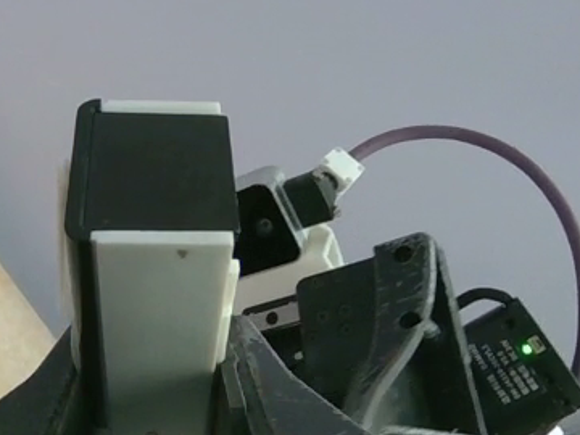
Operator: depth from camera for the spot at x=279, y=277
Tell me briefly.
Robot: The distance from the camera to the spot at x=279, y=277 is 0.321 metres.
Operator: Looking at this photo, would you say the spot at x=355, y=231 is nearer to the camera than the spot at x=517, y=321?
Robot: no
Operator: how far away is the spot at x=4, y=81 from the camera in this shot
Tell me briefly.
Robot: The estimated depth of the spot at x=4, y=81 from the camera is 0.784 metres.
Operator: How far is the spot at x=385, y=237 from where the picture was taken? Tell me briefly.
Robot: The camera is separated from the spot at x=385, y=237 by 0.832 metres.
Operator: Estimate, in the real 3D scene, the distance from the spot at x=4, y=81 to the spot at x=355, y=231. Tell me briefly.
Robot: The distance of the spot at x=4, y=81 from the spot at x=355, y=231 is about 0.448 metres.
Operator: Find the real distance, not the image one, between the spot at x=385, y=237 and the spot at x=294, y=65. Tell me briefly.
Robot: Measured in 3D, the distance from the spot at x=385, y=237 to the spot at x=294, y=65 is 0.223 metres.
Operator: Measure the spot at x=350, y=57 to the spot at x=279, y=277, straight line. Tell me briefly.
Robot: The distance from the spot at x=350, y=57 to the spot at x=279, y=277 is 0.512 metres.
